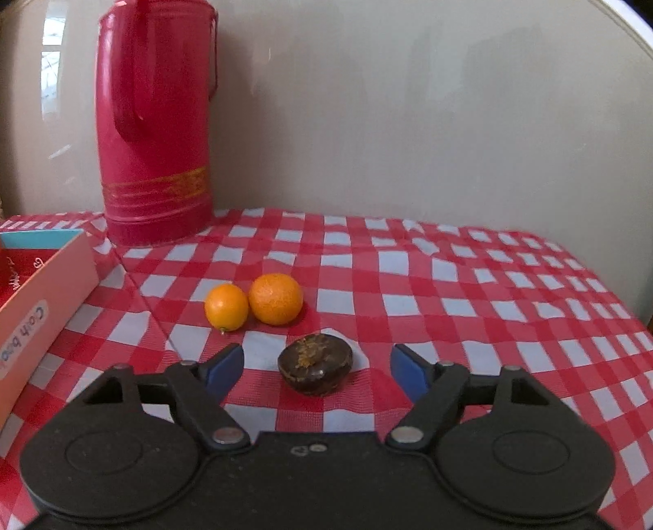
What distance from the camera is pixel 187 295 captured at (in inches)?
9.54

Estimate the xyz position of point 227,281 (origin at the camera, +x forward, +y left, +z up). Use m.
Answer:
(0.265, 0.082, -0.004)

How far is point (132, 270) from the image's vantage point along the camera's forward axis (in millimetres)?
269

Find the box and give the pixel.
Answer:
(41, 285)

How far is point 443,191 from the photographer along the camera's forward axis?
42.3cm

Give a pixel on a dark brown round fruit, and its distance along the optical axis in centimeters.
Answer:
(315,363), 16.2 centimeters

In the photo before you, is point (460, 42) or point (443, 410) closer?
point (443, 410)

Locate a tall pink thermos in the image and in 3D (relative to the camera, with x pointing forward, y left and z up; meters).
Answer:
(157, 122), at (0.251, 0.167, 0.160)

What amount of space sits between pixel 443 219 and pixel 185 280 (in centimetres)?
38.0

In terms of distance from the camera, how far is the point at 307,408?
16.1cm

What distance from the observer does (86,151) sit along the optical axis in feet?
1.269

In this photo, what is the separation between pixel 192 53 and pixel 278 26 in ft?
0.485

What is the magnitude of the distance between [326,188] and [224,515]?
429 mm

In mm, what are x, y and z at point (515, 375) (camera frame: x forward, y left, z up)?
(77, -61, -31)

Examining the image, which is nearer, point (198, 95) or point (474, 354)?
point (474, 354)

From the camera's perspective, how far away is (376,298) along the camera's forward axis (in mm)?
258

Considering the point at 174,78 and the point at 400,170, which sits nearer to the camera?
the point at 174,78

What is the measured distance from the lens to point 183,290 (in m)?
0.248

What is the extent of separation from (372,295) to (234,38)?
391 millimetres

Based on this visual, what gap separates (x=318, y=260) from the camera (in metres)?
0.297
